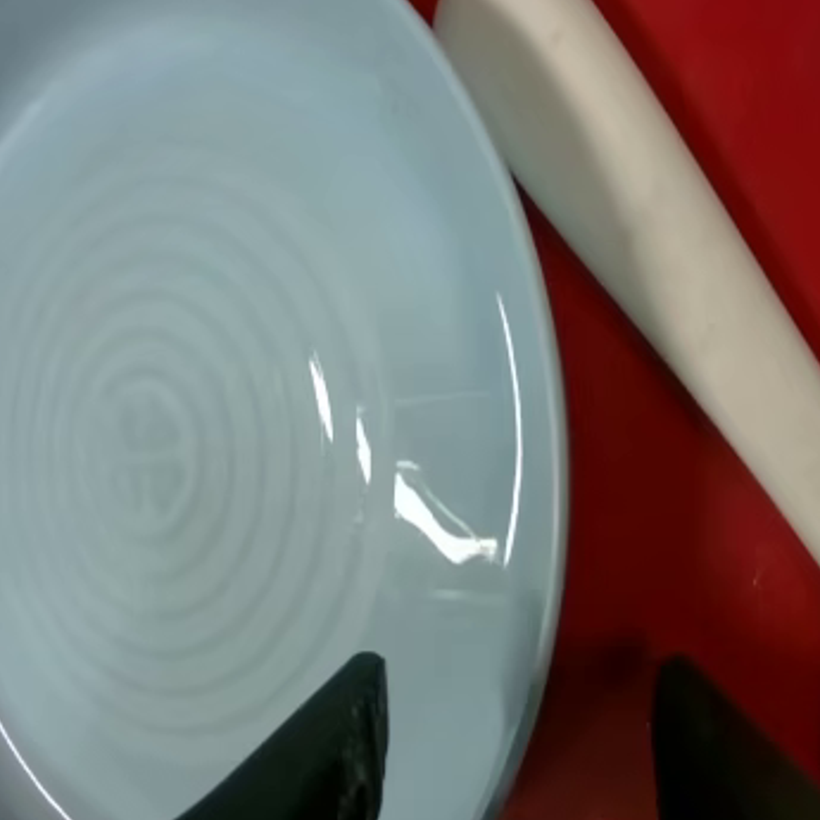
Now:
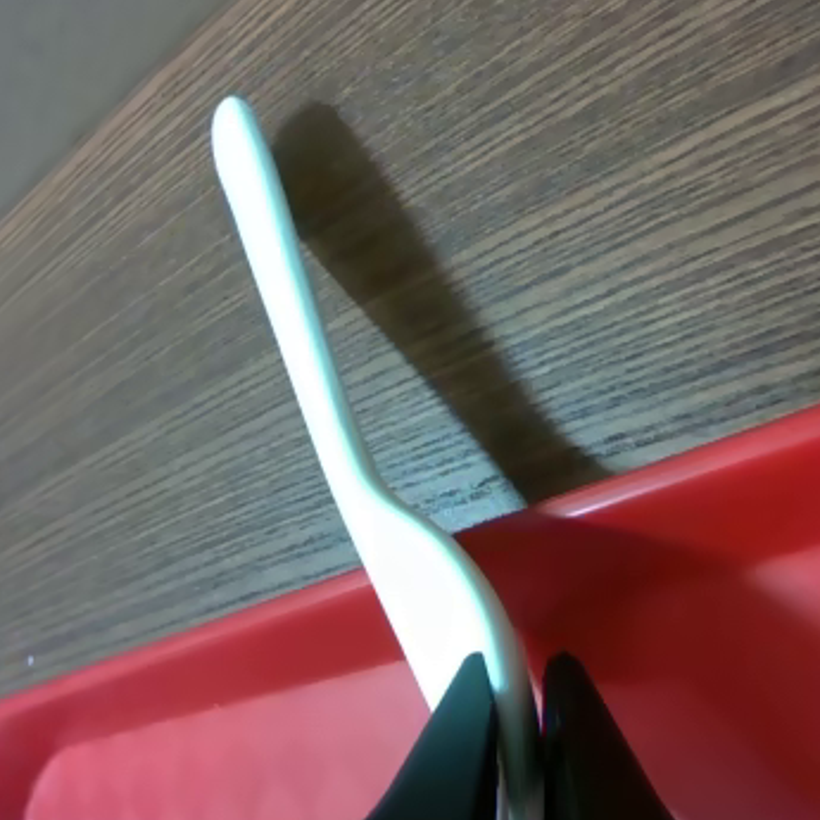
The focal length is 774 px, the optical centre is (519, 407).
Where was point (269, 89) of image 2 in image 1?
out of view
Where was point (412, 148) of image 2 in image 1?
out of view
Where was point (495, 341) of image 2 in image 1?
out of view
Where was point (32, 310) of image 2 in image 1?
out of view
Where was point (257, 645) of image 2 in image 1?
out of view
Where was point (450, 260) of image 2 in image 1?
out of view
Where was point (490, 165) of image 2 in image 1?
out of view
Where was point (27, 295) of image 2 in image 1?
out of view
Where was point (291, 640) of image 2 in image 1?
out of view
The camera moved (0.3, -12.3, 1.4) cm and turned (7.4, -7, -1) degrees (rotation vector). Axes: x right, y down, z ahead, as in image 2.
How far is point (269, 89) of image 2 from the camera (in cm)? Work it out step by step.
In image 1: out of view, so can't triangulate
Depth by eye ≈ 18.4 cm
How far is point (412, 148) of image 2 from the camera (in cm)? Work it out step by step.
In image 1: out of view, so can't triangulate
Depth by eye ≈ 15.4 cm
